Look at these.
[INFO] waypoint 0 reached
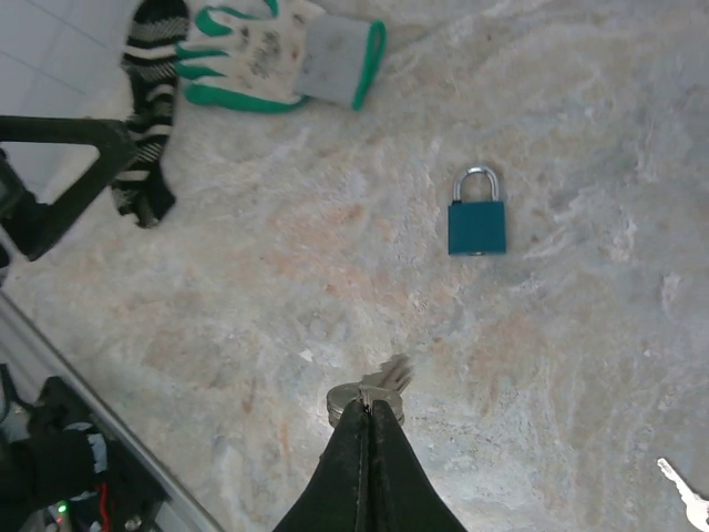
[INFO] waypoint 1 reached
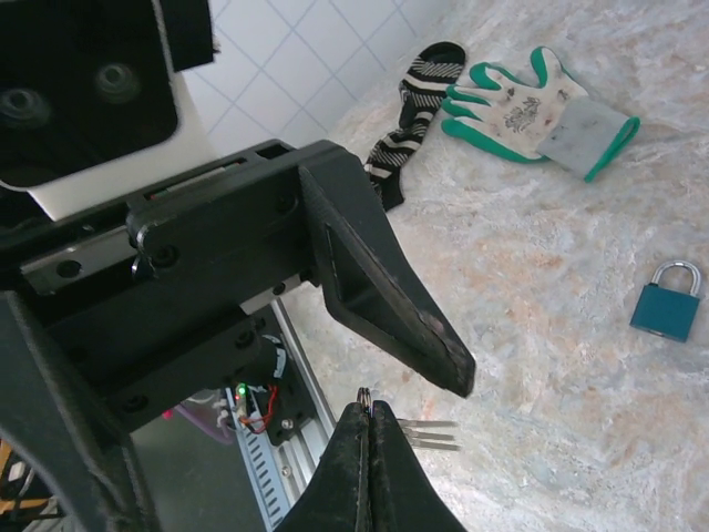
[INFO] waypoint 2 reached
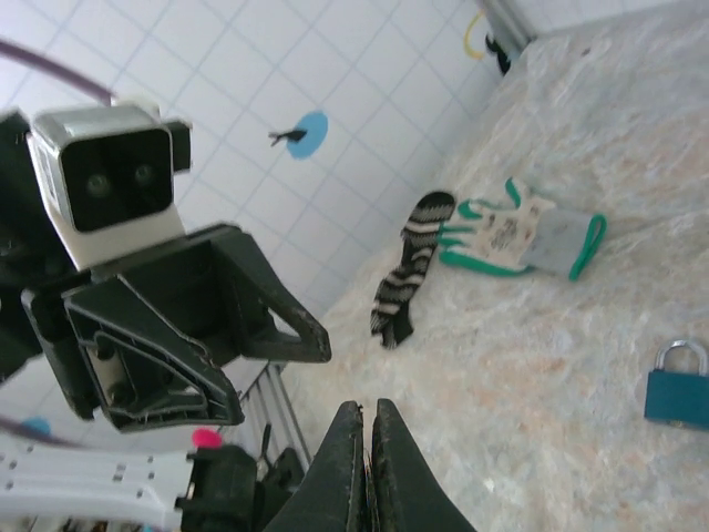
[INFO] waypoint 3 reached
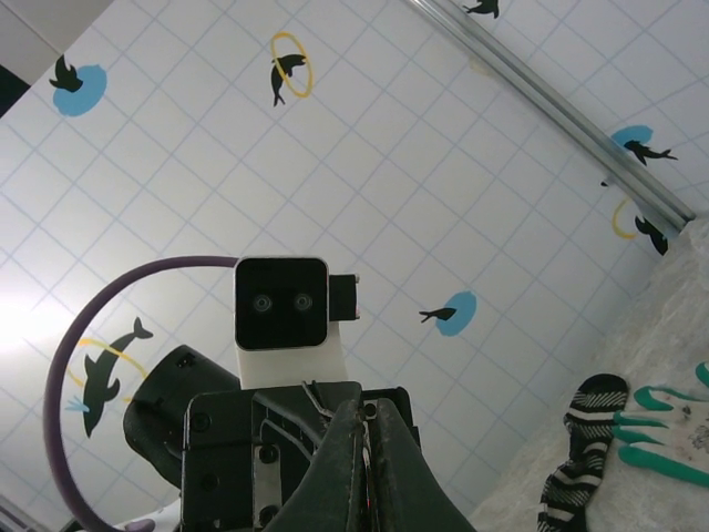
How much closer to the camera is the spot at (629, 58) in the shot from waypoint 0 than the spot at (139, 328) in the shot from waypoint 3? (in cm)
39.0 centimetres
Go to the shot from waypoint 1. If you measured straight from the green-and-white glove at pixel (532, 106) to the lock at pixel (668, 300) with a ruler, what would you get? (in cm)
24.2 centimetres
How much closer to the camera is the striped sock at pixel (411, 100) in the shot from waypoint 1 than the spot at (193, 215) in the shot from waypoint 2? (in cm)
11.4 centimetres
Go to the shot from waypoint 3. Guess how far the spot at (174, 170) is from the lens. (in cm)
68.5 centimetres
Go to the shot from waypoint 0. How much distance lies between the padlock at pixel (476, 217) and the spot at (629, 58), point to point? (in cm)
13.9 centimetres
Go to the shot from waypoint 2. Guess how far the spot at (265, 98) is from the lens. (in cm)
65.6 centimetres
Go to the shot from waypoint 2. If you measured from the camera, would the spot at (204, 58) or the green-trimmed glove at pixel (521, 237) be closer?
the green-trimmed glove at pixel (521, 237)
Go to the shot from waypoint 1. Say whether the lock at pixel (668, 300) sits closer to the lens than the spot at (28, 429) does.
nope
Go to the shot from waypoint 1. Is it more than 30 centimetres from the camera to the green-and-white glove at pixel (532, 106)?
yep
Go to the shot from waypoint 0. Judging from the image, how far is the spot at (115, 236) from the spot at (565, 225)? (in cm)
43.2 centimetres
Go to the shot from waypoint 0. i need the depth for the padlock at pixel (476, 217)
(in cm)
28.8 centimetres
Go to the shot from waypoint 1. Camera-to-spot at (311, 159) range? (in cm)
13.9 centimetres
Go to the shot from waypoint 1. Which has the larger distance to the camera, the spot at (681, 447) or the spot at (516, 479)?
the spot at (516, 479)
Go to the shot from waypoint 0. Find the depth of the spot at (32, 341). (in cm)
49.4 centimetres
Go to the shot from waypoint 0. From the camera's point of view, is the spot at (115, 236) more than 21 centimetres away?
yep
